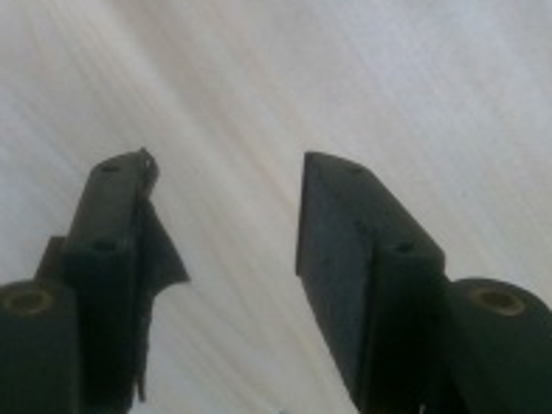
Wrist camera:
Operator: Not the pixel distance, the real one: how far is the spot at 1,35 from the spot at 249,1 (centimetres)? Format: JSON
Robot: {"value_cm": 7.3}
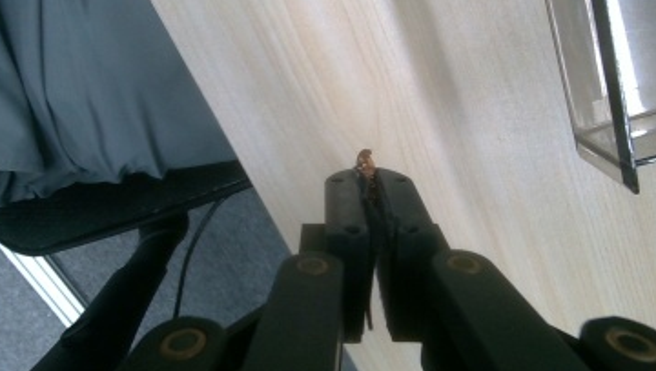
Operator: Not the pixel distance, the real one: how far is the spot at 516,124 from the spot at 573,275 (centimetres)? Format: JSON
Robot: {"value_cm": 8.9}
